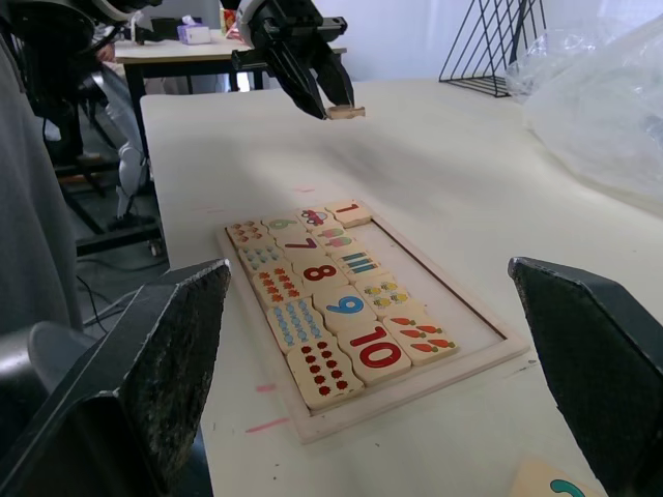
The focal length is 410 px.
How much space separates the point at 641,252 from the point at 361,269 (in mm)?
210

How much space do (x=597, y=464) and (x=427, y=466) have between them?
0.338ft

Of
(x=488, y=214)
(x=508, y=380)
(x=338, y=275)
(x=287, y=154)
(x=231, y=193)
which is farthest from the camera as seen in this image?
(x=287, y=154)

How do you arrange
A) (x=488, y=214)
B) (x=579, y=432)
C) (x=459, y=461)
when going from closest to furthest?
(x=579, y=432) < (x=459, y=461) < (x=488, y=214)

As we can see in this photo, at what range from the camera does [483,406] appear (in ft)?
0.604

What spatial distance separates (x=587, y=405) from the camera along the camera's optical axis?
0.073m

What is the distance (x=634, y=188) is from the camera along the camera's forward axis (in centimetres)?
35.6

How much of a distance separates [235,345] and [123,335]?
16.1cm

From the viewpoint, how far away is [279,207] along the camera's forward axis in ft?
1.178

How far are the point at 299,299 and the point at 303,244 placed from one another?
6.2cm

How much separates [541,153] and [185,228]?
0.402 metres

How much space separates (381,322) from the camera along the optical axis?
22.6 cm

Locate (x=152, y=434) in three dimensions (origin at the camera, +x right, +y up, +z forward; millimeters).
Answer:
(-27, -29, 62)

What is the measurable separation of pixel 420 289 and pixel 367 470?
0.398 ft

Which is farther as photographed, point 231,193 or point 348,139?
point 348,139

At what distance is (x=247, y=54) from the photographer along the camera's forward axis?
37.2cm

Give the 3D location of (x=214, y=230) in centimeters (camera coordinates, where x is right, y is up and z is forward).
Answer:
(-9.3, 1.3, 32.6)

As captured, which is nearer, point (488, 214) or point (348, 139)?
point (488, 214)

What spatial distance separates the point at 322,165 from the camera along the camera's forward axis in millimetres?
441

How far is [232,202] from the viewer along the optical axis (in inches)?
14.46

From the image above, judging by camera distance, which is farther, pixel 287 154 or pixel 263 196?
pixel 287 154

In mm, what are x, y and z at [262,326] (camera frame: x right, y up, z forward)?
(-38, -45, 227)

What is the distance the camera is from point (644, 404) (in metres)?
0.060
